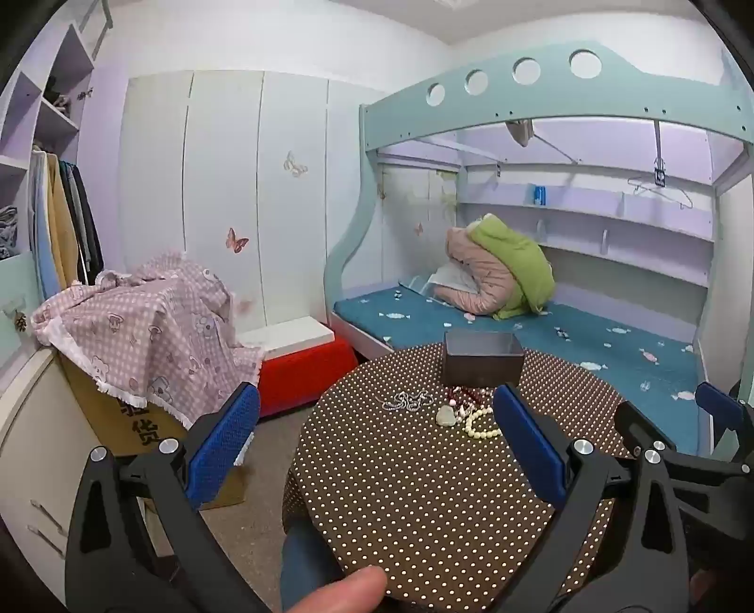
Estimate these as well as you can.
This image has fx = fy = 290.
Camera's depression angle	19 degrees
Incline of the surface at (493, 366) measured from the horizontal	90 degrees
